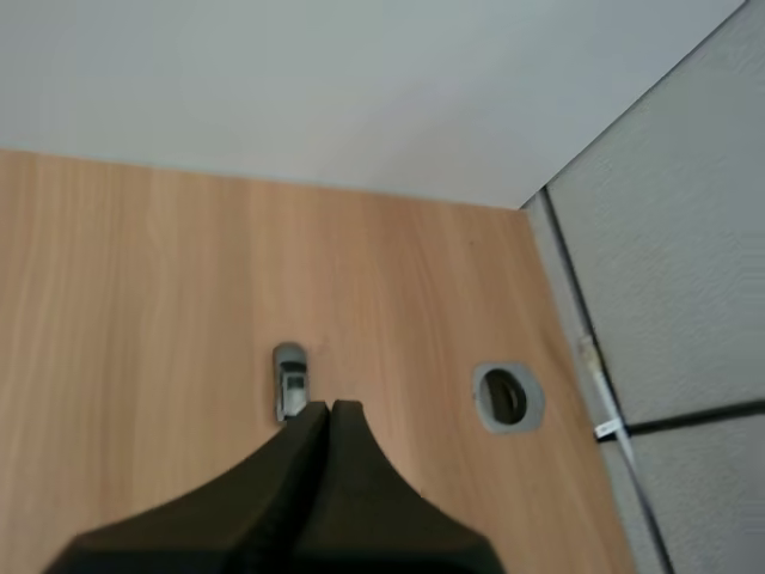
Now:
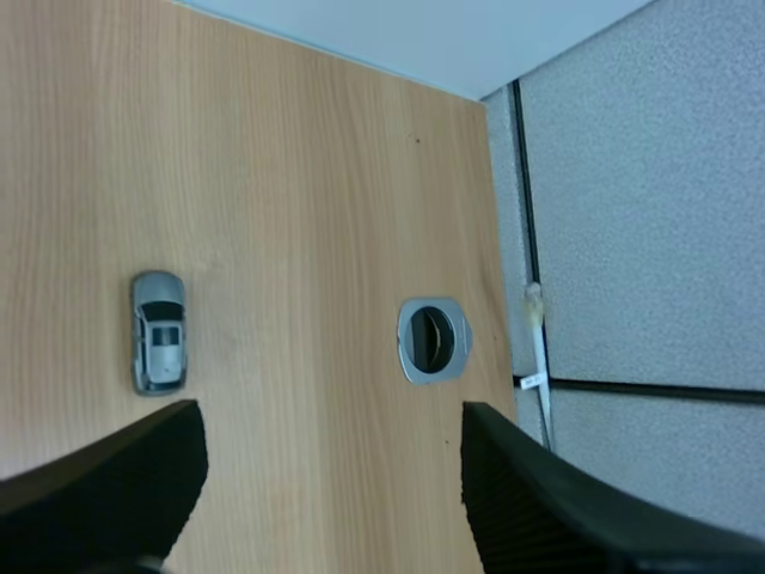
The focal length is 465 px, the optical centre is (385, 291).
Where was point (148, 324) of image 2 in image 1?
[285, 374]
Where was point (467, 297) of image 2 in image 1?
[534, 360]
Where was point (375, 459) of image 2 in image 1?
[464, 497]
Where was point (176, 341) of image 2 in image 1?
[302, 386]
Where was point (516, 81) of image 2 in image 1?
[545, 188]
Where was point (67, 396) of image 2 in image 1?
[235, 425]
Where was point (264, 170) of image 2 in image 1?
[357, 274]
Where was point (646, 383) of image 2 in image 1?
[708, 409]
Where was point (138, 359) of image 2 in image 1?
[278, 398]
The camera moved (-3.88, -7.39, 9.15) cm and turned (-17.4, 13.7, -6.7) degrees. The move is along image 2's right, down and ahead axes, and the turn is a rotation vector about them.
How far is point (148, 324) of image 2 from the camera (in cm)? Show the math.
In image 1: (285, 374)
Lens distortion: small
Corrected for the turn = (285, 374) rotated by (17.4, -13.7, 6.7) degrees = (159, 212)
Disparity in y = 212 - 324 = -112 px
Pixels from centre = 212 - 291 = -79 px
Depth = (focal length * move down - pixels from centre * move ahead) / disparity = (465 * (-7.39) - (-79) * 9.15) / (-112) = (-3436.35 - (-722.85)) / (-112) = -2713.5 / (-112) = 24.2 cm
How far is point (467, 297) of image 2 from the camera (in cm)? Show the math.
In image 1: (534, 360)
Lens distortion: small
Corrected for the turn = (534, 360) rotated by (17.4, -13.7, 6.7) degrees = (417, 227)
Disparity in y = 227 - 297 = -70 px
Pixels from centre = 227 - 291 = -64 px
Depth = (focal length * move down - pixels from centre * move ahead) / disparity = (465 * (-7.39) - (-64) * 9.15) / (-70) = (-3436.35 - (-585.6)) / (-70) = -2850.75 / (-70) = 40.7 cm
